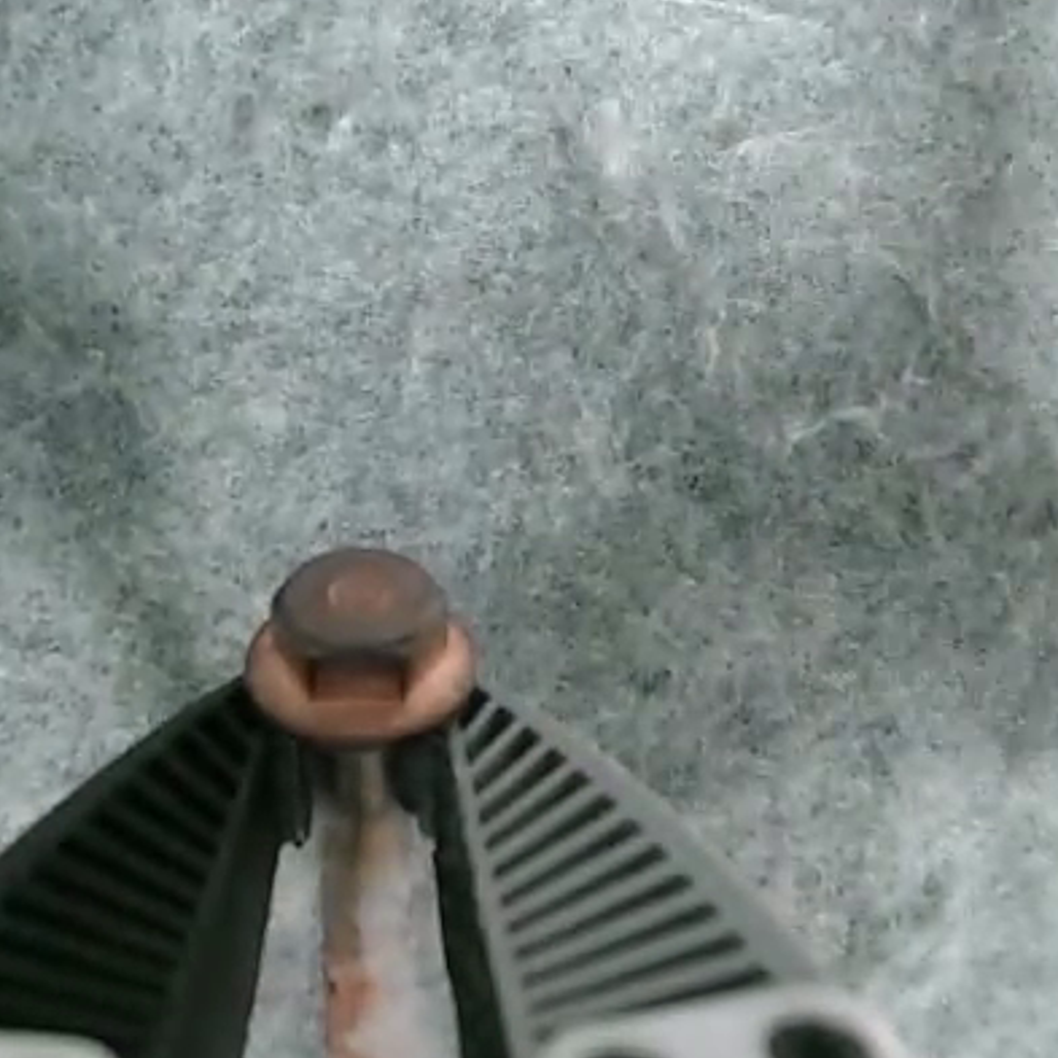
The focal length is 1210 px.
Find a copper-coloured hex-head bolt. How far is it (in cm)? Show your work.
Position in the image: (359, 660)
Endpoints: (256, 701), (446, 606)
Size in the image = sqrt((446 - 256)^2 + (701 - 606)^2) = 212 px
True size ≈ 2.0 cm
Depth = focal length * true size / size in the image = 1210 * 2.0 / 212 = 11.4 cm
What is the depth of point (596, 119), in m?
0.19
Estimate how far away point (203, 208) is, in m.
0.17
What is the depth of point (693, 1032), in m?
0.07
